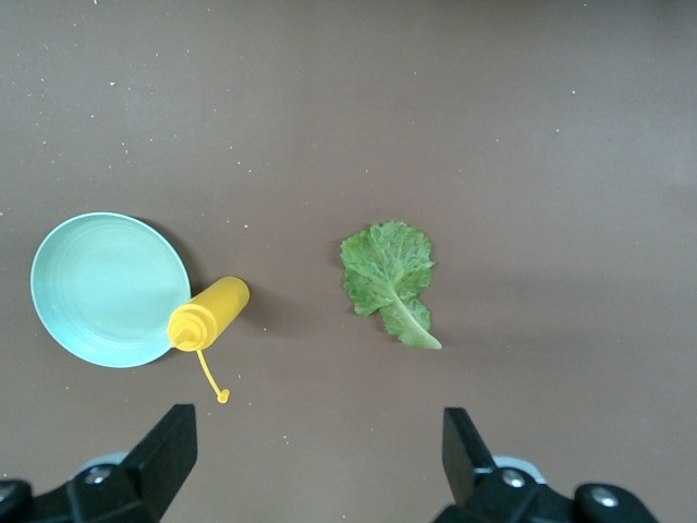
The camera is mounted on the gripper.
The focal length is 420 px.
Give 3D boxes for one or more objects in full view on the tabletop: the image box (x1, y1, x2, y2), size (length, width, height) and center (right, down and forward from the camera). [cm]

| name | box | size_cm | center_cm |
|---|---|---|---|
| yellow squeeze bottle | [168, 277, 249, 403] | [9.3, 4.3, 15.6] | [-12.9, 6.8, 46.8] |
| green lettuce leaf | [341, 221, 442, 349] | [15.4, 10.9, 2.8] | [5.0, 3.1, 52.3] |

